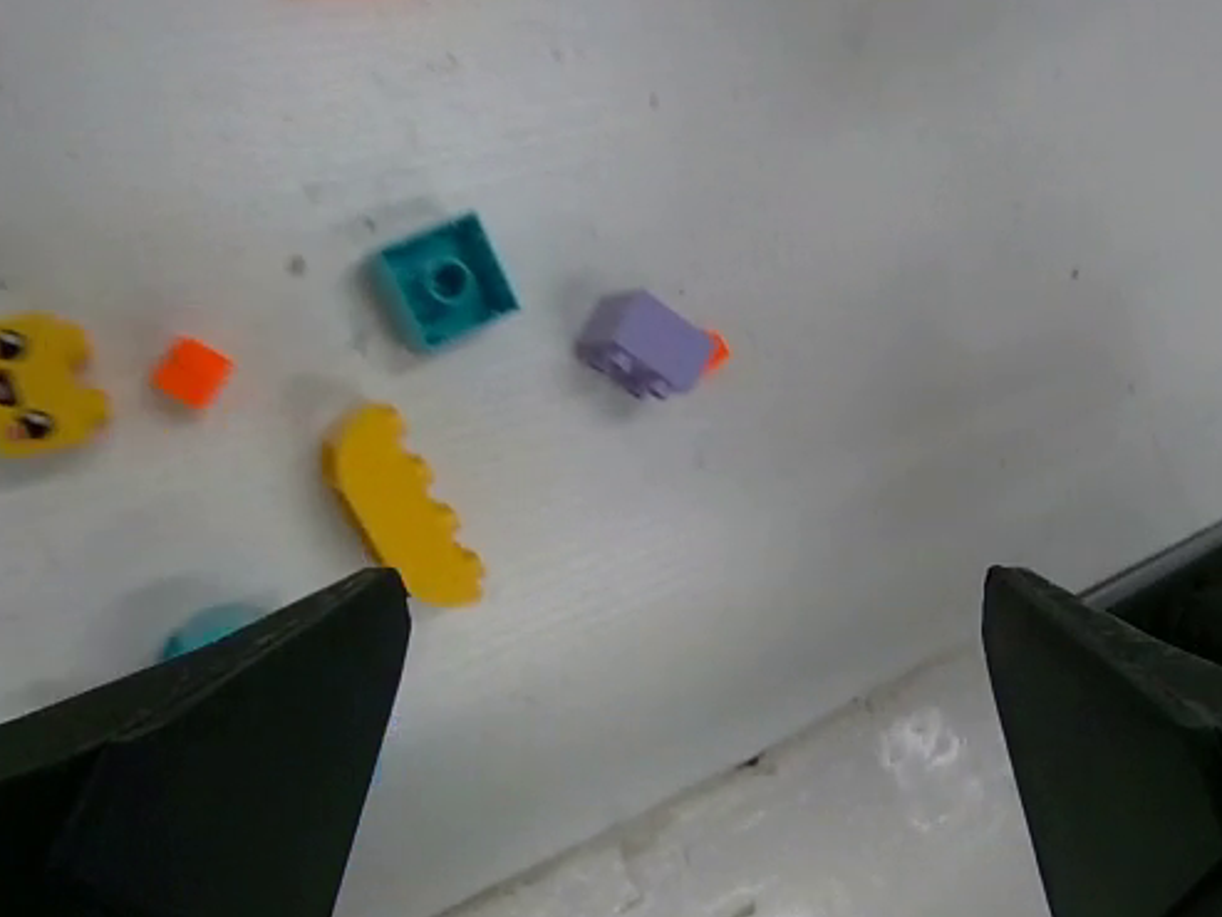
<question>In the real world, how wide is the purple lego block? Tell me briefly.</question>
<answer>Something like 2.9 centimetres.</answer>
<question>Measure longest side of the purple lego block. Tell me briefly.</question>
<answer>4.0 centimetres.</answer>
